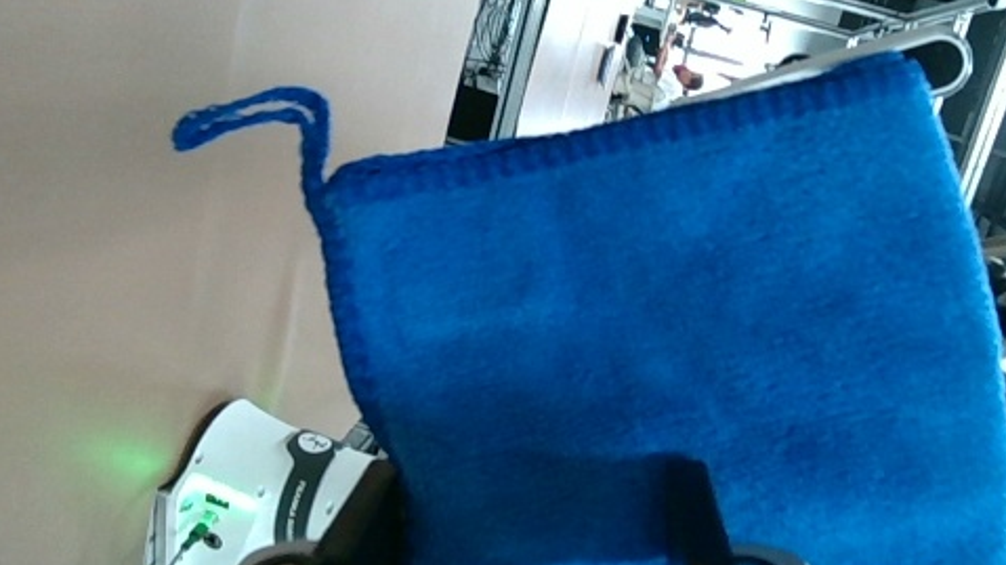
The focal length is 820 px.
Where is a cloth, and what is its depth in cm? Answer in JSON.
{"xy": [813, 353], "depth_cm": 15.2}
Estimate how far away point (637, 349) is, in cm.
14.9
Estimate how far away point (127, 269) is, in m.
0.674
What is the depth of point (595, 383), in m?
0.148
